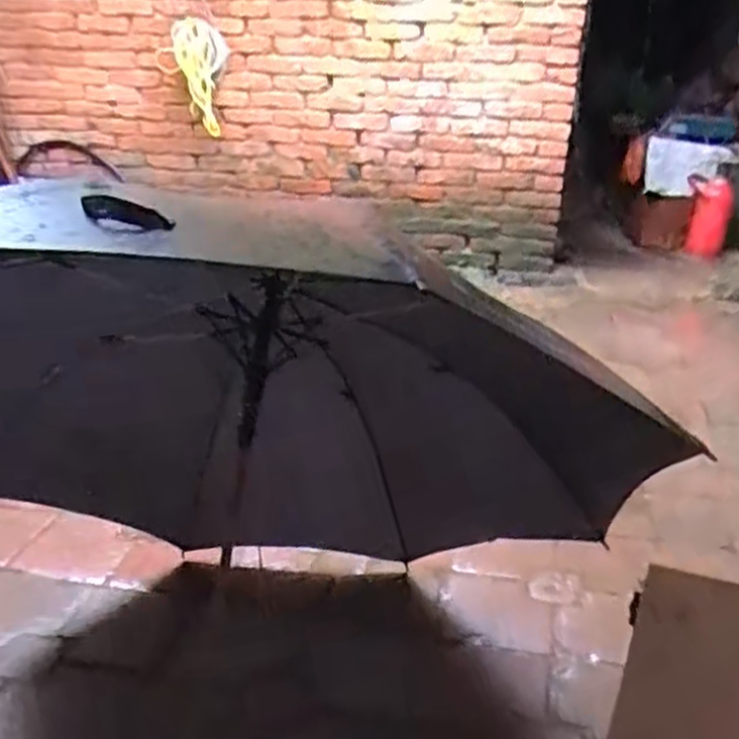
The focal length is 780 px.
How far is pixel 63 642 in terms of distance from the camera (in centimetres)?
127.5

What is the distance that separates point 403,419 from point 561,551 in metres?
0.51

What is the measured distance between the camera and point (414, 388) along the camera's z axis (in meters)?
1.17

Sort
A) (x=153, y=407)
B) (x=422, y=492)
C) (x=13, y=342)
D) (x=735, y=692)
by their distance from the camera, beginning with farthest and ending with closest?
(x=422, y=492), (x=153, y=407), (x=13, y=342), (x=735, y=692)

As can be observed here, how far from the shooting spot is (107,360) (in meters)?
1.14

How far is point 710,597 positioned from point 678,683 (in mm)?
114

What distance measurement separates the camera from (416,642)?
1.27m

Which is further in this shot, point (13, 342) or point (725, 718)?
point (13, 342)

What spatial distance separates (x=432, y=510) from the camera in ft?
4.50

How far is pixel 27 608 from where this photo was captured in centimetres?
136.9

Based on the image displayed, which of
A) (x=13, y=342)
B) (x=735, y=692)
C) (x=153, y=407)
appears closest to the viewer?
(x=735, y=692)

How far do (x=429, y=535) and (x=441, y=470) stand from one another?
0.578 ft

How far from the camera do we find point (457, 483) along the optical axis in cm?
130.2

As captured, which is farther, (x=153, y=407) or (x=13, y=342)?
(x=153, y=407)

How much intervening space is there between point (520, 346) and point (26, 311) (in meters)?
0.66

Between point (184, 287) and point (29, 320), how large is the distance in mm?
216

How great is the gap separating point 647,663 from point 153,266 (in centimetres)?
79.4

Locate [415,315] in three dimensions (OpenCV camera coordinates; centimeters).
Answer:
(6.1, -6.8, 103.6)

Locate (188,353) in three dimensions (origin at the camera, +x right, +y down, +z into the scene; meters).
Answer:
(-0.262, -0.020, 1.146)

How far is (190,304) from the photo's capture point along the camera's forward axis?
3.514 feet

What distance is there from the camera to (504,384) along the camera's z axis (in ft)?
3.78

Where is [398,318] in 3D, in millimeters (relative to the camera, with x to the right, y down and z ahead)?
(38, -65, 1039)

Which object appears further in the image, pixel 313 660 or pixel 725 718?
pixel 313 660
